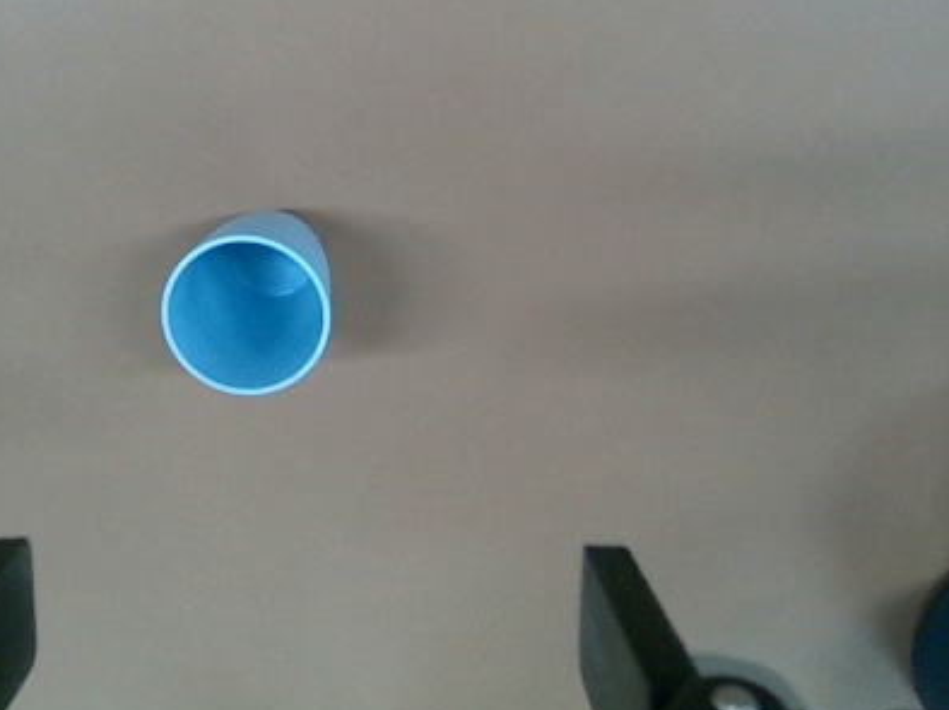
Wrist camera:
Does reaching the cup near (244, 302) mean moving the hand left or right?
=> Left
How far away along the pointing direction is the cup near (244, 302) from the gripper fingertips?
=> 34.9 centimeters
